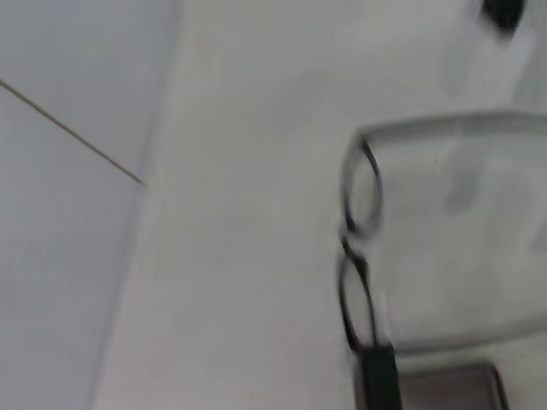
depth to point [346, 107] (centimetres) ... 41.9
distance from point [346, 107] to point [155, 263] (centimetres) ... 20.9
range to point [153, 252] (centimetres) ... 45.9
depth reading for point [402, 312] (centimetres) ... 32.9
